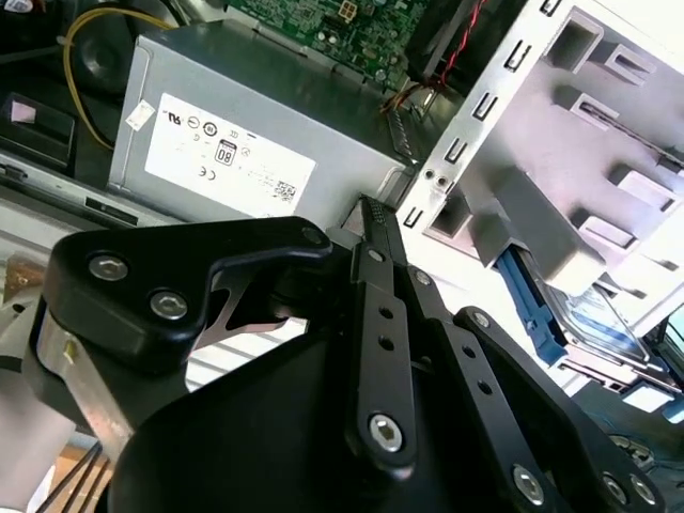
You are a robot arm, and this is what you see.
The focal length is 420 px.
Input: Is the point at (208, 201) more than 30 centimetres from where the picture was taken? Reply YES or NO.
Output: NO
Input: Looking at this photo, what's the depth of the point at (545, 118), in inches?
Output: It's 13.3 inches away.
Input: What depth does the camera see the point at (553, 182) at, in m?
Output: About 0.364 metres.
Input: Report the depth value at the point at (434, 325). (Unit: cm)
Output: Maybe 10.1 centimetres.
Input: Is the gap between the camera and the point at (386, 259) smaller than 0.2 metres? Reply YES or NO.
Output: YES
